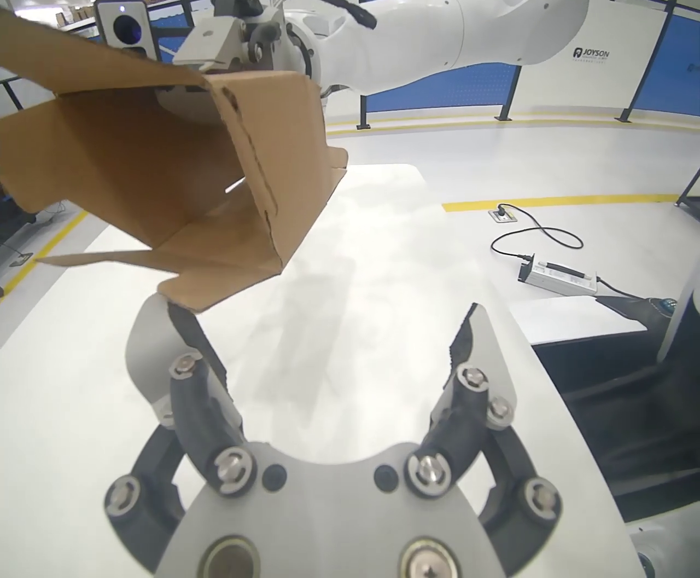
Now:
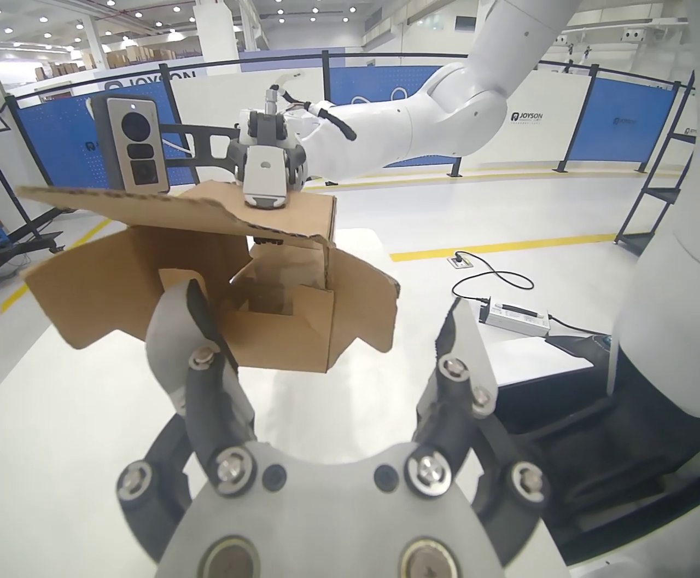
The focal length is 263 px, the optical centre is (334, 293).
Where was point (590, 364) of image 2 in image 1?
[644, 328]
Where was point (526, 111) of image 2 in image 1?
[591, 47]
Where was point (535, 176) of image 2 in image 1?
[594, 124]
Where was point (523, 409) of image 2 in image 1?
[563, 369]
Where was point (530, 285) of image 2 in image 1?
[579, 245]
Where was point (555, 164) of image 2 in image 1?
[618, 112]
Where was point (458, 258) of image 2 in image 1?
[501, 211]
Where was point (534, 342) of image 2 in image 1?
[581, 301]
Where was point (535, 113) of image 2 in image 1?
[600, 50]
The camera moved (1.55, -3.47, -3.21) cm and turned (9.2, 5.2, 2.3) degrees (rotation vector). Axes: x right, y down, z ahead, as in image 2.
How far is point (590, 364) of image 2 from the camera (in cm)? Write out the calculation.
Same point in image 1: (644, 328)
Lens distortion: too large to triangulate
Depth by eye: about 59.5 cm
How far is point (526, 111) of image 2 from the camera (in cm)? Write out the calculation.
Same point in image 1: (591, 47)
Lens distortion: too large to triangulate
Depth by eye: about 269.0 cm
